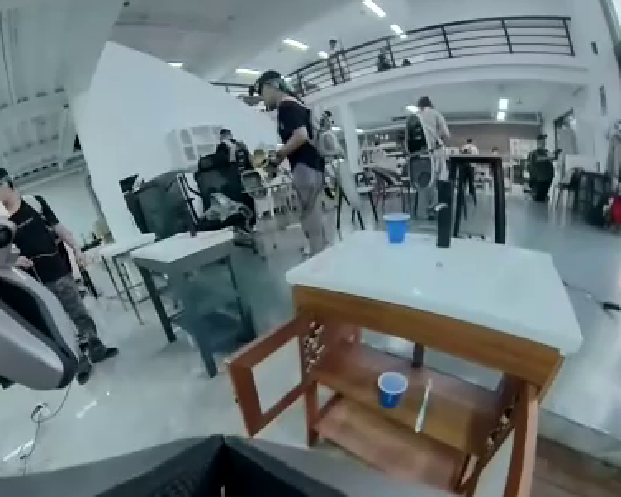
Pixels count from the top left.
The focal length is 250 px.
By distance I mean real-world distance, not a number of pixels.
Query: Give an estimate of the distance between point (377, 248) and point (339, 304). Answer in a sentence.
Result: It's about 10.4 in.
Query: How far is point (440, 339) located from point (215, 205)? Tell me briefly.
Result: About 99.6 in, straight-line.
Query: Which is closer to the camera if you compare point (440, 339) and point (339, 304)? Answer in a sentence.
Result: Point (440, 339) is nearer the lens.
Query: How far is point (428, 332) from me, looking through this camera? Tell me briefly.
Result: 17.9 in from the camera.
